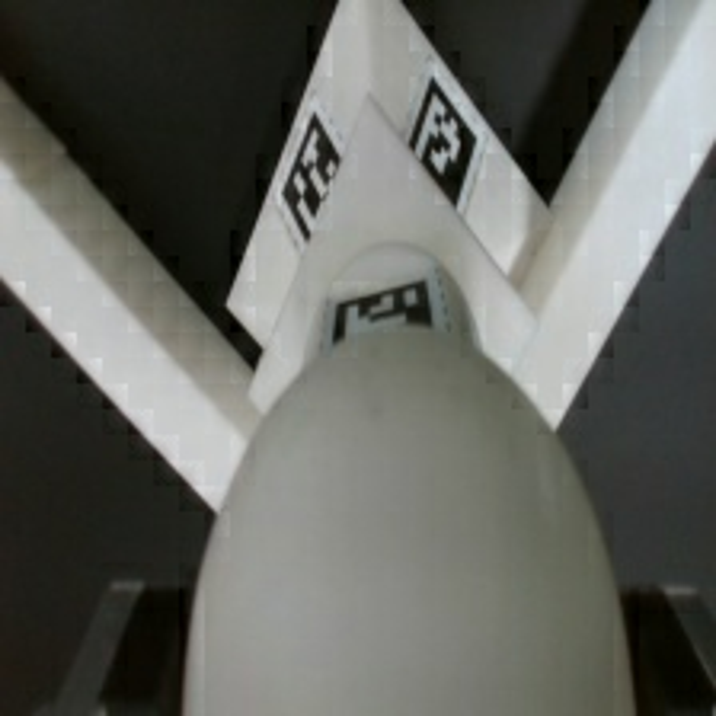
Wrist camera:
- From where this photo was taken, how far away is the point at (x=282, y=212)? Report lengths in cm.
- 17.6 cm
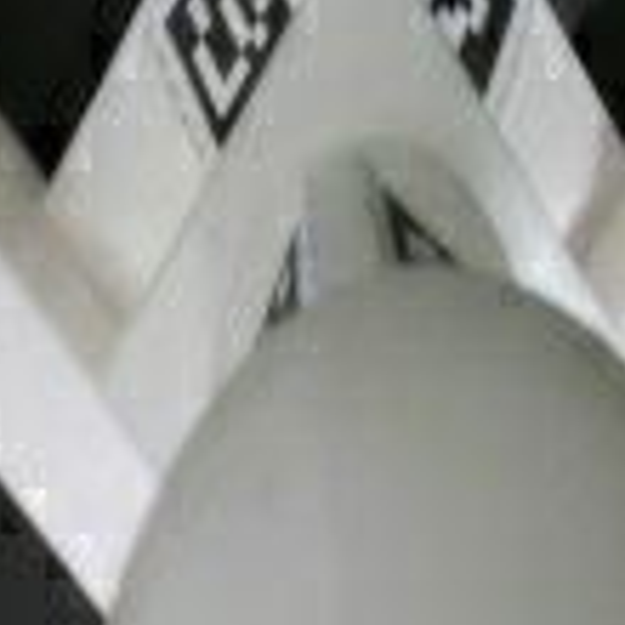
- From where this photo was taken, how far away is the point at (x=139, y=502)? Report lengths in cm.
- 17.2 cm
